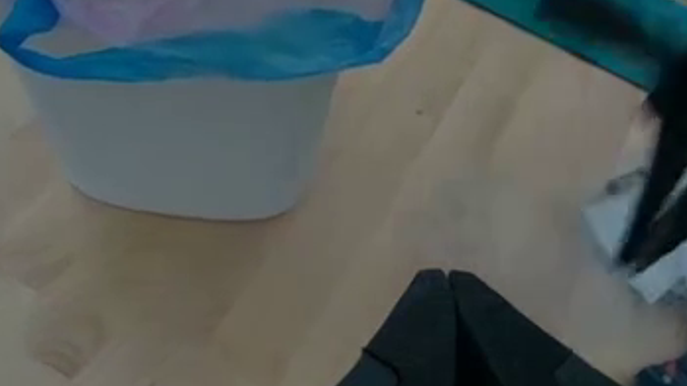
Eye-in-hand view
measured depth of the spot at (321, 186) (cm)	40.9
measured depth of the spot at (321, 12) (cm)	19.6
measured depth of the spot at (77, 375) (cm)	32.6
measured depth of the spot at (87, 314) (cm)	34.4
